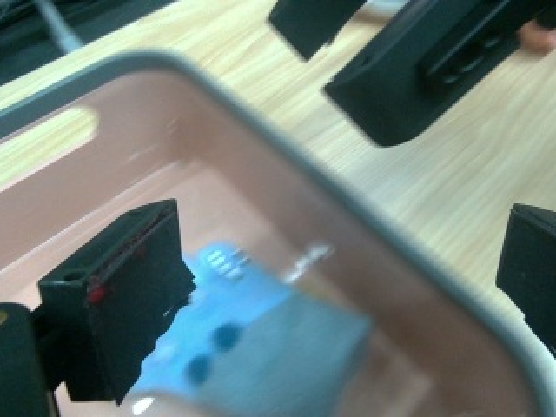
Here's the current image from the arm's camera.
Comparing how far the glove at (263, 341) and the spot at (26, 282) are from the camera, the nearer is the glove at (263, 341).
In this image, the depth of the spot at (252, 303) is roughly 0.195 m.
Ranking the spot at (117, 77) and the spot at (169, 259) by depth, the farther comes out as the spot at (117, 77).
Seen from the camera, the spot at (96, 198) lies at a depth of 0.265 m.
